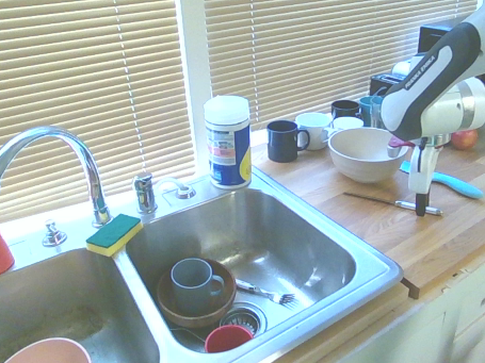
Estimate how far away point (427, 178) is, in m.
0.79
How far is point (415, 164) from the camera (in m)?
0.79
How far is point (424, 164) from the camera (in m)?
0.78
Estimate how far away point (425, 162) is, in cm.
78.1
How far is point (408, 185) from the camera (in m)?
0.81
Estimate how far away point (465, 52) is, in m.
0.55
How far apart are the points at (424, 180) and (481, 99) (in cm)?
18.0
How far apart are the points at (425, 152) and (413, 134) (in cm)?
12.2
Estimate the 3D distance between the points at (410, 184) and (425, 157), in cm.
6.0
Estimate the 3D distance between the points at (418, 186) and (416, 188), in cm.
0.6
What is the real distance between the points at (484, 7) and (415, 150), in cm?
33.2
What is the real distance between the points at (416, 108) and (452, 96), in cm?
8.4
